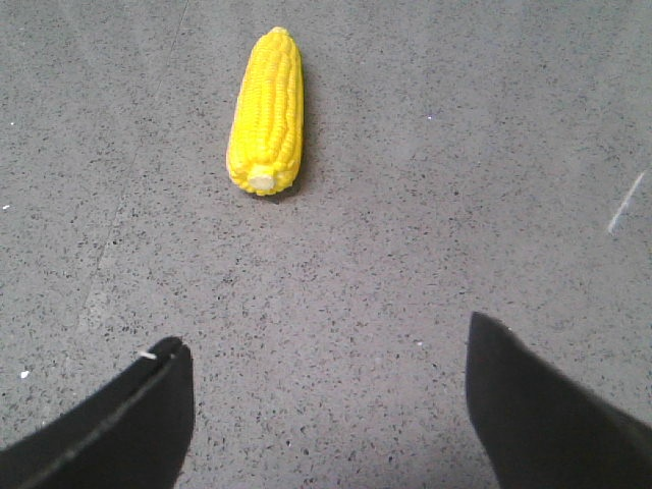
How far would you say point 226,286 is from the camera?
309 mm

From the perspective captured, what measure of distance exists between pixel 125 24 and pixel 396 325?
394 millimetres

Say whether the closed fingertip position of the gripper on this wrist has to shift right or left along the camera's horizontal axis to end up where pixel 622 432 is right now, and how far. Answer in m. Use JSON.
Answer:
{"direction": "right", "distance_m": 0.040}

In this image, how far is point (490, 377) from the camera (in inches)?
4.07

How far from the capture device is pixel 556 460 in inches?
3.08

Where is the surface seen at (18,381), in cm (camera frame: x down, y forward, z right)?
(8.1, 27.6, -16.6)

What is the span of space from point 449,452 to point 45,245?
0.903ft

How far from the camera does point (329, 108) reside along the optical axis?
0.41 meters

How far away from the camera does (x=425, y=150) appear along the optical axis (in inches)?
14.83

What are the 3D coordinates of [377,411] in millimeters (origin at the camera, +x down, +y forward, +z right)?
(93, 262, 28)

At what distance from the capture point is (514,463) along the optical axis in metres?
0.09

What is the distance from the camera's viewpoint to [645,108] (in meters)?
0.40

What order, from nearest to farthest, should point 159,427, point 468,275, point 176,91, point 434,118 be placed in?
point 159,427 < point 468,275 < point 434,118 < point 176,91

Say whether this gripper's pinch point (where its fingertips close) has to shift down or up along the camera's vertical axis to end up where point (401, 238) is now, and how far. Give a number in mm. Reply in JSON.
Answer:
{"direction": "up", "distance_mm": 28}

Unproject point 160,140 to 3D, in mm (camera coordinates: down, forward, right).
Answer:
(-71, 389, -125)

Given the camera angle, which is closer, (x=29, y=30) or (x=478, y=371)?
(x=478, y=371)

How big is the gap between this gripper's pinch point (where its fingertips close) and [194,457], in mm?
170

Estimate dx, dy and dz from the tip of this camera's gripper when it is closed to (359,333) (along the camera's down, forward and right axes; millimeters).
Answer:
(26, 172, 18)

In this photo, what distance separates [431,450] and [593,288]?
5.58 inches

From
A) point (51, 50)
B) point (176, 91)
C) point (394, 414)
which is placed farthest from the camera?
point (51, 50)

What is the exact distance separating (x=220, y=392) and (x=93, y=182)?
0.616 ft

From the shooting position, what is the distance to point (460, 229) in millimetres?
331

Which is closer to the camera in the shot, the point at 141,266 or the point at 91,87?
the point at 141,266

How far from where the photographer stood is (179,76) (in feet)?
1.43

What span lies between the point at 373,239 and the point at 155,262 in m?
0.14

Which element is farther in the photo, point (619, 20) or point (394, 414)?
point (619, 20)

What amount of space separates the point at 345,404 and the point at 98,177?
23.9 centimetres
